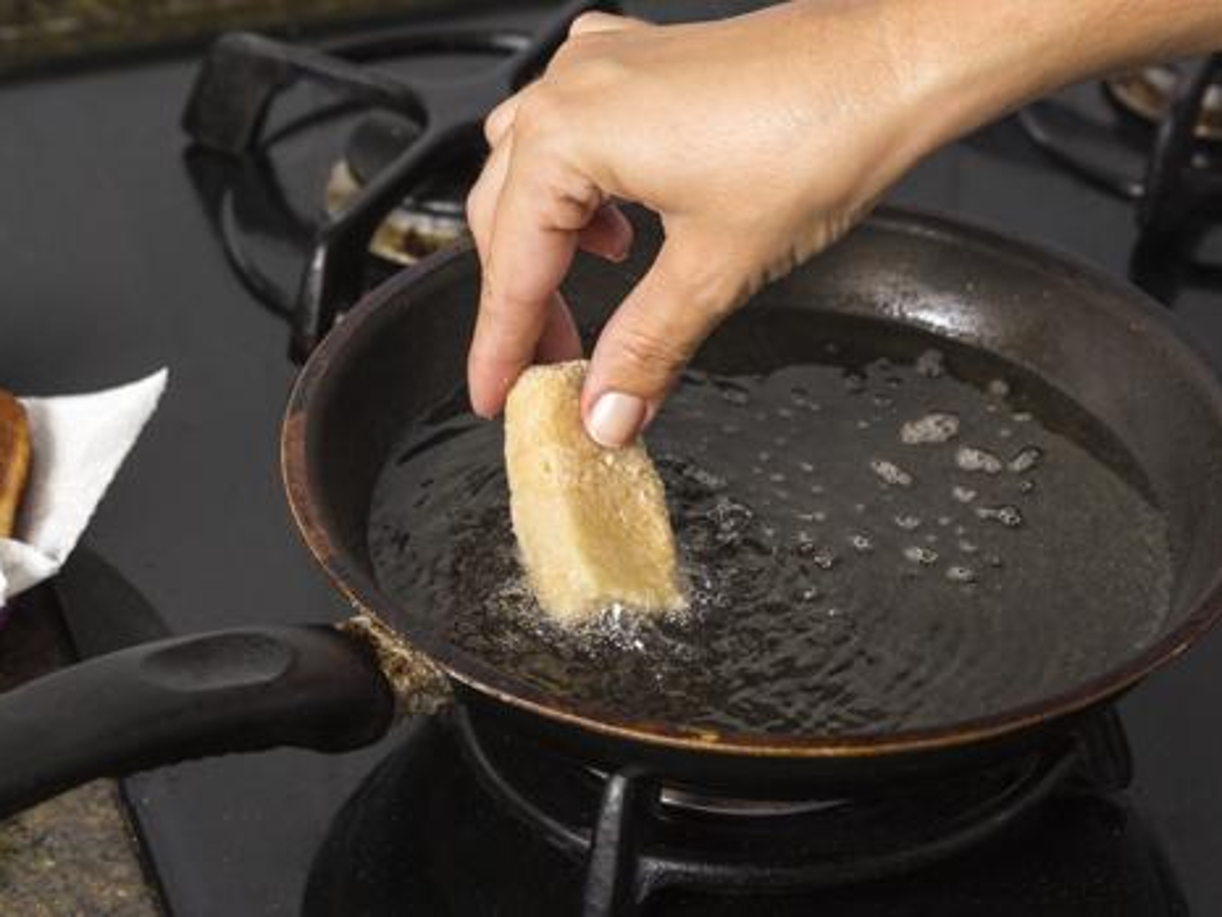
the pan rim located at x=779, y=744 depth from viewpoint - 0.761 m
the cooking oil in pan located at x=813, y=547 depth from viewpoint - 0.893 m
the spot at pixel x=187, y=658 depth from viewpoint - 0.778 m
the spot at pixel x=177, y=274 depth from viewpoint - 1.083 m
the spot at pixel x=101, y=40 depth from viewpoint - 1.245 m
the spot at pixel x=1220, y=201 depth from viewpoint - 1.109 m
